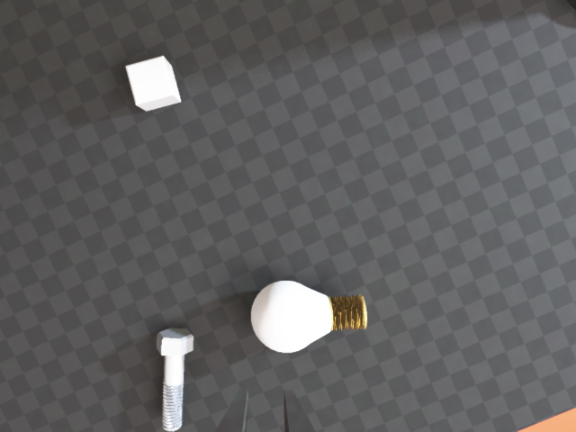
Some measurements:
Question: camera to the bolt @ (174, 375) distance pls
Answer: 31 centimetres.

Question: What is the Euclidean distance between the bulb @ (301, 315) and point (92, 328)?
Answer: 18 centimetres.

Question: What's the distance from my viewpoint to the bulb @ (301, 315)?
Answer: 28 centimetres.

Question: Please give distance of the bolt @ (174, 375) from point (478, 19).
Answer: 36 centimetres.

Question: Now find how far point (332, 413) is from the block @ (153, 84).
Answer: 29 centimetres.

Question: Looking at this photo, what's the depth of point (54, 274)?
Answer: 32 centimetres.

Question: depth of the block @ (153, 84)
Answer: 29 centimetres.

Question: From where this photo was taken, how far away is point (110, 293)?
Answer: 32 centimetres.

